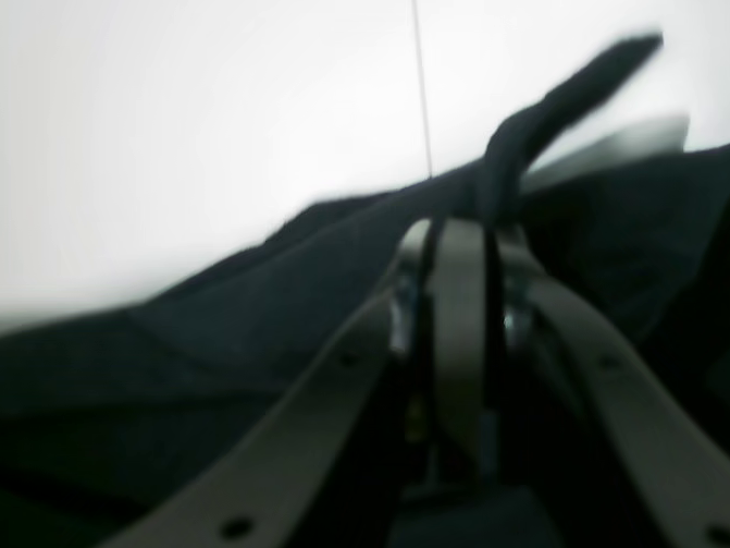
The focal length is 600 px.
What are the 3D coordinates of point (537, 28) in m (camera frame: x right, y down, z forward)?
(0.063, -0.089, 0.216)

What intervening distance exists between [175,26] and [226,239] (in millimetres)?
104

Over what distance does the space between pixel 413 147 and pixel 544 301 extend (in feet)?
0.530

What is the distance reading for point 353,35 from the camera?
0.259 meters

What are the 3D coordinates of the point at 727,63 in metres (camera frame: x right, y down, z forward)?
(0.117, -0.069, 0.181)

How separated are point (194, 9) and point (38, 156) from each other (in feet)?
0.440

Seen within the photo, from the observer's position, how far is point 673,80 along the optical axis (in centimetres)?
19.0

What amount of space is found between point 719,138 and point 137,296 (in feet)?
0.928

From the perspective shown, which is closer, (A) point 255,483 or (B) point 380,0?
(A) point 255,483

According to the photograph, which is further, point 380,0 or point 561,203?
point 380,0

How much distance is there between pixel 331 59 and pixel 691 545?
0.249 m

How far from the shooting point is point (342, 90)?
0.862 ft

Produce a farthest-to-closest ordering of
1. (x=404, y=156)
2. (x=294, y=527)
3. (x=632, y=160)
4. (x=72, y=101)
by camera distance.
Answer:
(x=72, y=101) → (x=404, y=156) → (x=632, y=160) → (x=294, y=527)

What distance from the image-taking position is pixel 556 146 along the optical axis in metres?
0.208

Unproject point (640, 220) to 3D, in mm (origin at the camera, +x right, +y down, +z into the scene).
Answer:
(82, -16, 169)

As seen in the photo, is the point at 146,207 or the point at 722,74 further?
the point at 146,207

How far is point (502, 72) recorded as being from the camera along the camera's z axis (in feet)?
0.732

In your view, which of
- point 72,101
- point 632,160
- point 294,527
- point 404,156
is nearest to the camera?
point 294,527

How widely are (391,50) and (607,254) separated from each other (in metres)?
0.129

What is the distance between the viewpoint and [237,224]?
296mm

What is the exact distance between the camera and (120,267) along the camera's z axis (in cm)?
34.2

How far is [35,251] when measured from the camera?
380 mm

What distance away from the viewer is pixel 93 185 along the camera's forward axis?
1.150 feet
